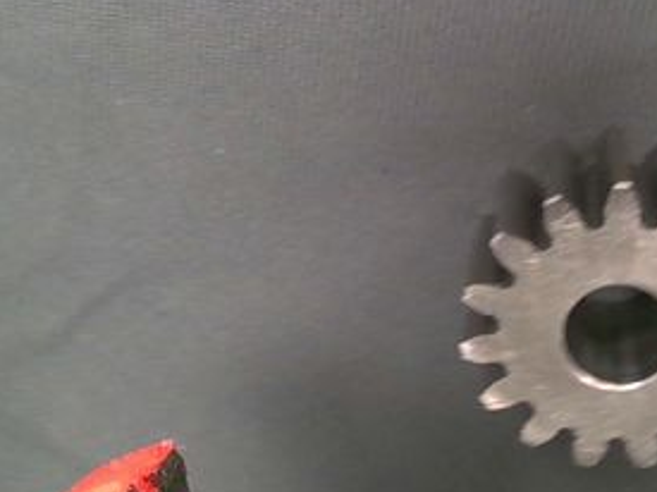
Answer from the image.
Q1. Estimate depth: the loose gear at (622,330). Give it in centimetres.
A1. Somewhere near 12.1 cm.

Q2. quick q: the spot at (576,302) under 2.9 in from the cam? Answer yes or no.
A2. no

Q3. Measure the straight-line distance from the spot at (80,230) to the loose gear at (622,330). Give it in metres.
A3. It's about 0.084 m.

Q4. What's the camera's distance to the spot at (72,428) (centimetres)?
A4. Maybe 16.7 cm.

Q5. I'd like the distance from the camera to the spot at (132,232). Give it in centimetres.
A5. I'd estimate 14.9 cm.

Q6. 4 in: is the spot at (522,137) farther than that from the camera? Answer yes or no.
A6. yes

